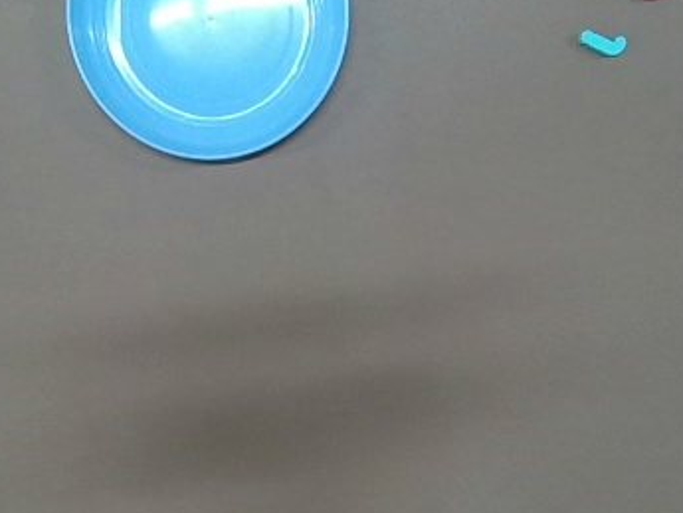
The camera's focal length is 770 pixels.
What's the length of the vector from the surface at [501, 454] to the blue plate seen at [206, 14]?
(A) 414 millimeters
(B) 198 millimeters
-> (A) 414 millimeters
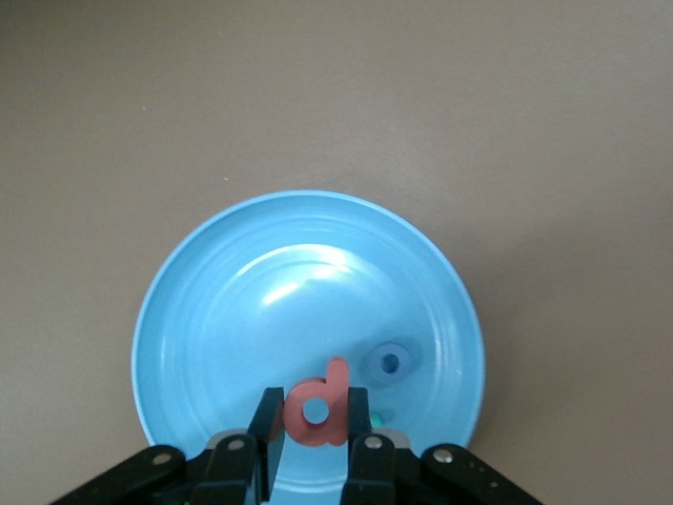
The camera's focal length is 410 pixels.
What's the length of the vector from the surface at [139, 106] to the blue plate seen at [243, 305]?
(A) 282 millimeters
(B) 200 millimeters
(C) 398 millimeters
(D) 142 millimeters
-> (D) 142 millimeters
